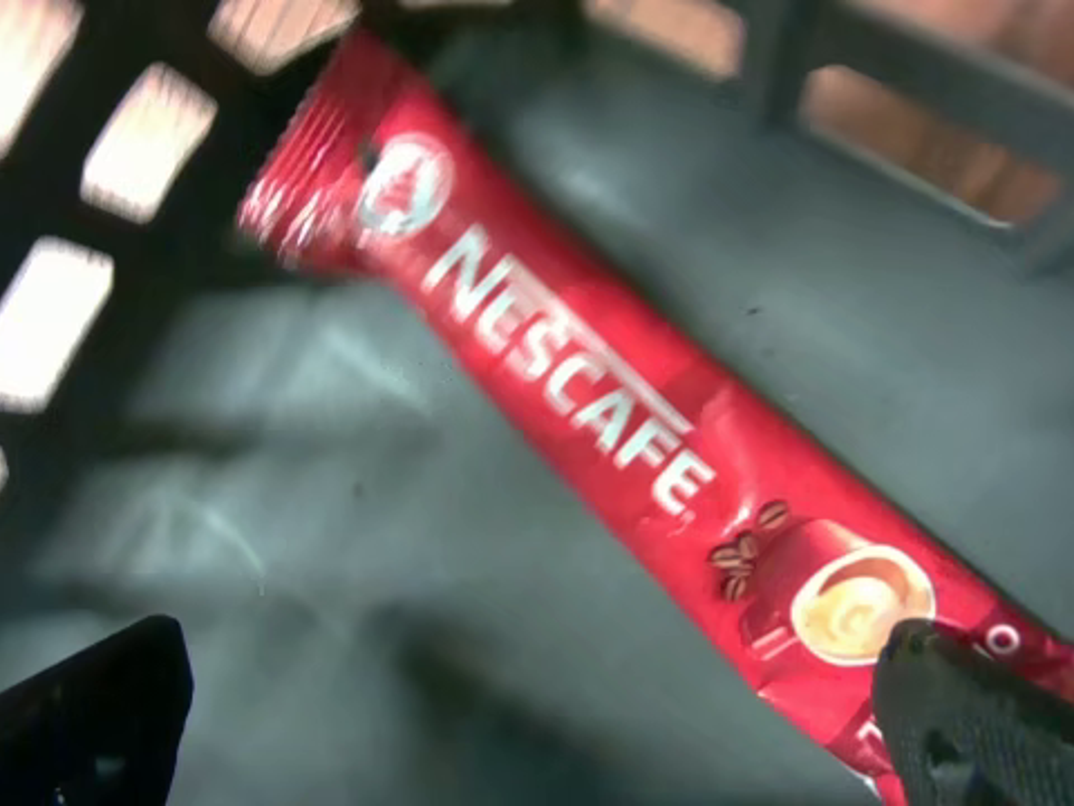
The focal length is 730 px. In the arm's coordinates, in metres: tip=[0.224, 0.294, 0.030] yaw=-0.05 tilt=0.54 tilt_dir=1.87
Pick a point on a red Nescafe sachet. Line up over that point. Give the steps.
Red Nescafe sachet: pixel (589, 426)
Going straight down, the gripper lands at: (543, 631)
Gap right in the image ≈ 0.007 m
Gap up in the image ≈ 0.030 m
Image right, in the arm's axes = (cos(yaw), sin(yaw)) = (cos(-0.05), sin(-0.05)) = (0.999, -0.050)
Image up, in the arm's axes = (-sin(yaw), cos(yaw)) = (0.050, 0.999)
Move = gap right * image right + gap up * image up = 0.007 * (0.999, -0.050) + 0.030 * (0.050, 0.999) = (0.008, 0.030) m
Goal = tip + move = (0.224, 0.294) + (0.008, 0.030) = (0.232, 0.324) m
Length of the move = sqrt(0.008^2 + 0.030^2) = 0.031 m
Lined up before moving (within 0.02 m)? 0.031 >= 0.02, so no
